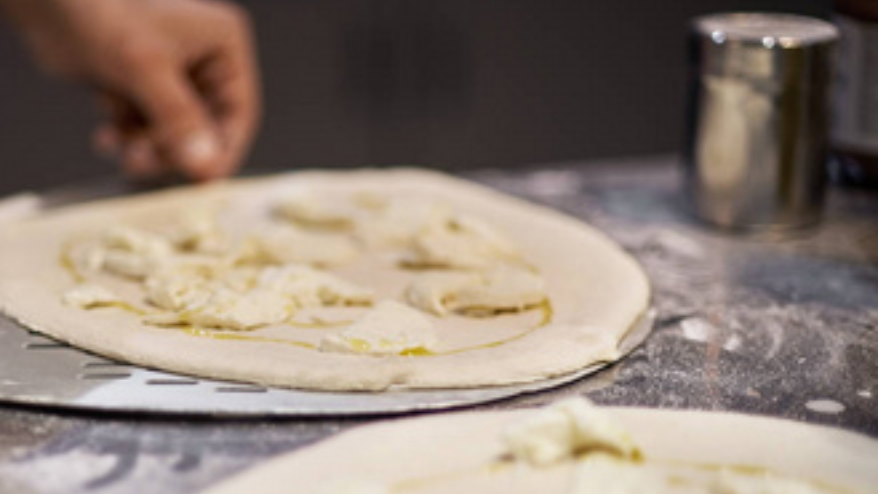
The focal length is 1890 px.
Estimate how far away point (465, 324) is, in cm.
77.1
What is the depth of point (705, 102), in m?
0.879
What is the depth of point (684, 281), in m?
0.837
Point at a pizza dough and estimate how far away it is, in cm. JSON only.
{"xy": [318, 281], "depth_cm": 79.7}
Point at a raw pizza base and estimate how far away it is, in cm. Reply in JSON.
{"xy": [270, 351], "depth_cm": 74.1}
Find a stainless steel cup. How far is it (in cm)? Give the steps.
Pixel: (759, 118)
Edge pixels: (753, 230), (761, 14)
Apparent size = √((761 − 753)² + (230 − 14)²) = 216 px
True size ≈ 9.9 cm
Distance = focal length × true size / apparent size = 1890 × 9.9 / 216 = 86.6 cm
